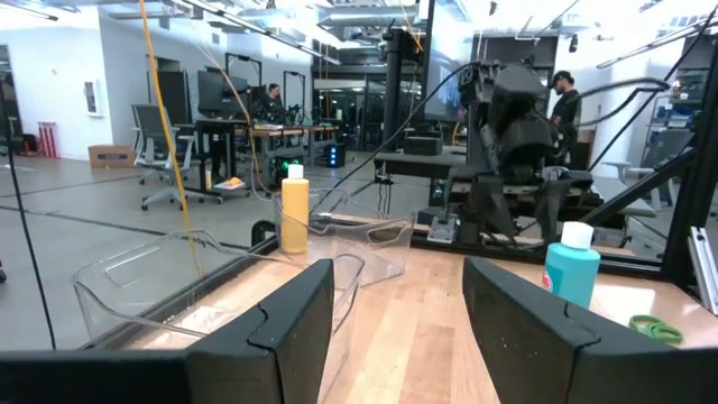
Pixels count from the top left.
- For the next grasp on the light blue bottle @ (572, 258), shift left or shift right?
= right
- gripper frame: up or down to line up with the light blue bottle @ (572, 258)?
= down
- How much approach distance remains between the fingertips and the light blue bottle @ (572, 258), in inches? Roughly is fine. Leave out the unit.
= 9
